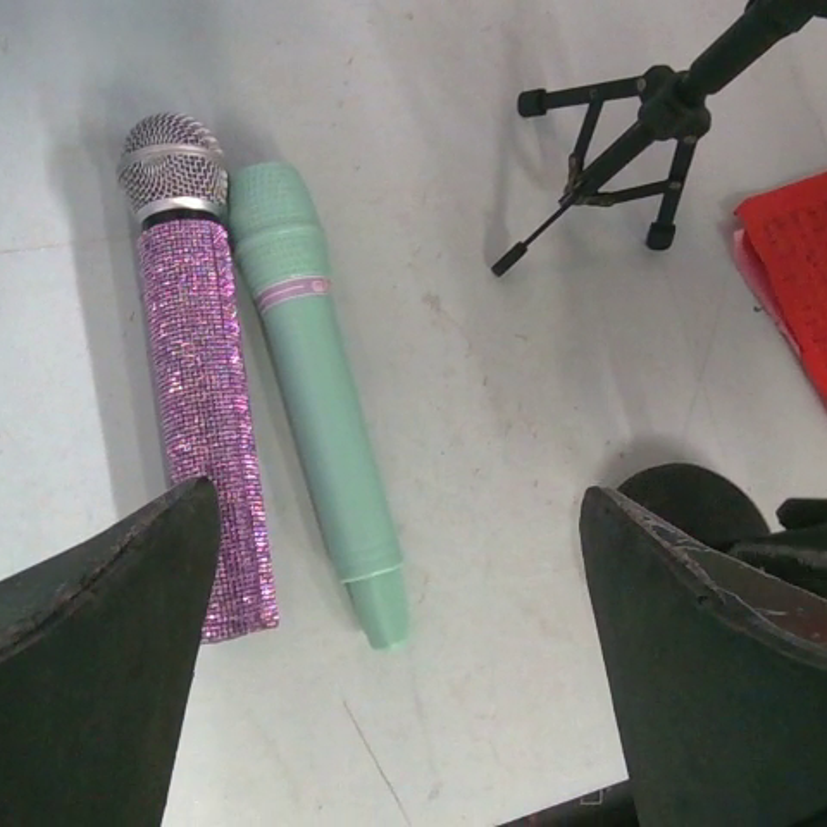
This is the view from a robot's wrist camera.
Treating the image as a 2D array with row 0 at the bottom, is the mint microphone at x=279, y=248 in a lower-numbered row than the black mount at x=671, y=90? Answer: Yes.
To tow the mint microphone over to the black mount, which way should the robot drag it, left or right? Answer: Right.
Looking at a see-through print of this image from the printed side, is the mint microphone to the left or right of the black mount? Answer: Left.
